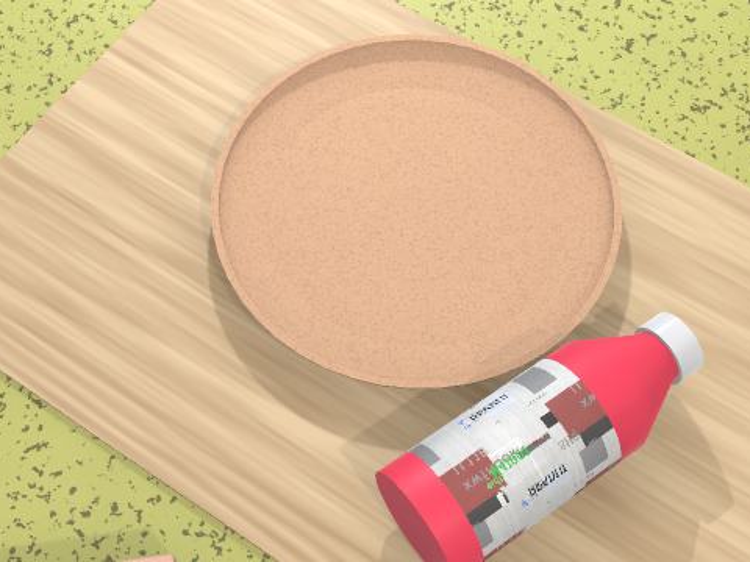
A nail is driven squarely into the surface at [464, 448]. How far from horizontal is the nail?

69 deg

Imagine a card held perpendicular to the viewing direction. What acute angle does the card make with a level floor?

27 deg

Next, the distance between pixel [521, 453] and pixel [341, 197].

17 cm

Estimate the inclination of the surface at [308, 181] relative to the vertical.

90 deg

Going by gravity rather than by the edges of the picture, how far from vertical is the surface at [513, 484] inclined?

61 deg

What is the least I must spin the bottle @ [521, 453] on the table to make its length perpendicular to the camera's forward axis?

35 deg

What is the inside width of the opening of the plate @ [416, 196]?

19 cm

